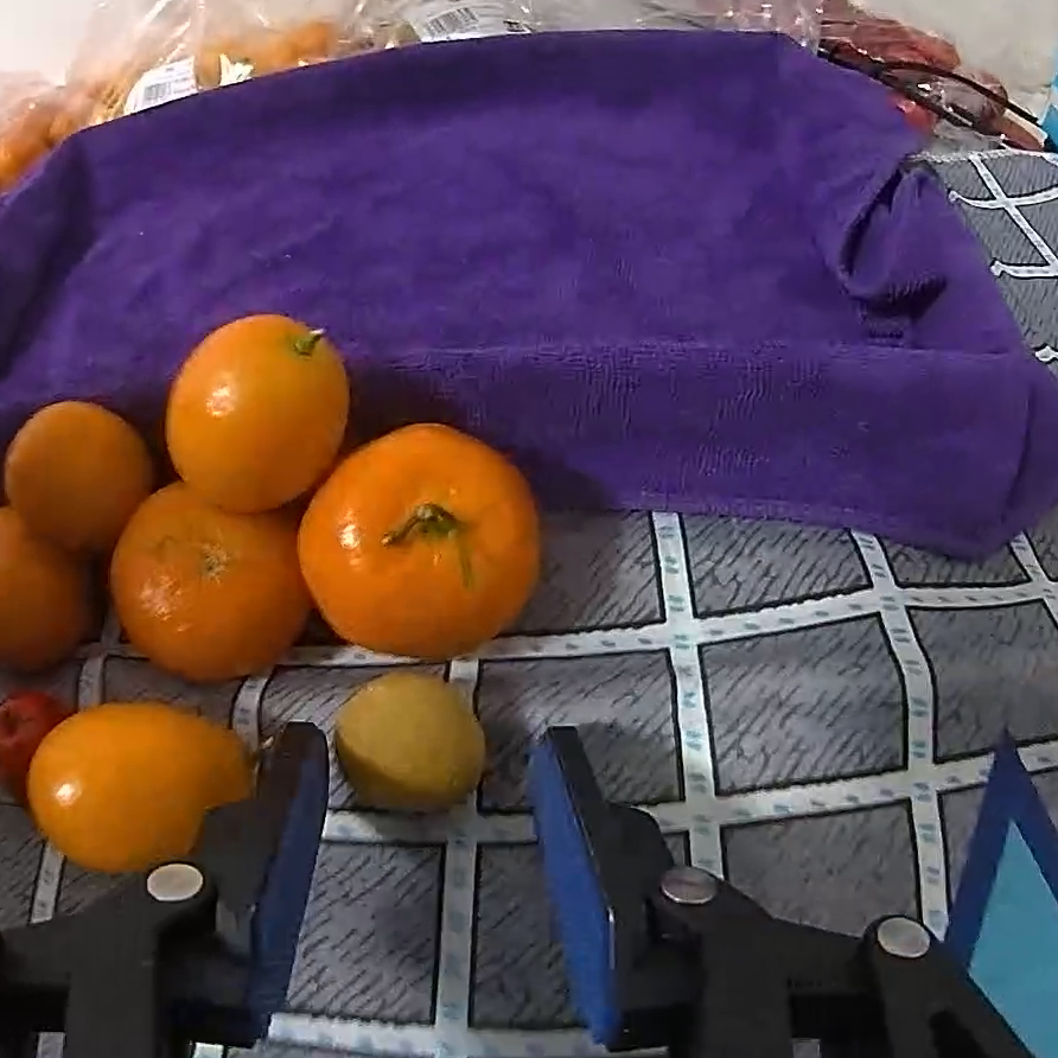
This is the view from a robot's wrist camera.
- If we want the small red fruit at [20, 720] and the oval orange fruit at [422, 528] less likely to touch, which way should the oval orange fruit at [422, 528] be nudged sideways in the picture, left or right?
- Right.
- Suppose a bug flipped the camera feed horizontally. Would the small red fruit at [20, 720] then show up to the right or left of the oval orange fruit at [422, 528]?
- Right.
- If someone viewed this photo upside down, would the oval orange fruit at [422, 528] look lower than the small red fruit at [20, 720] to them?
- Yes.
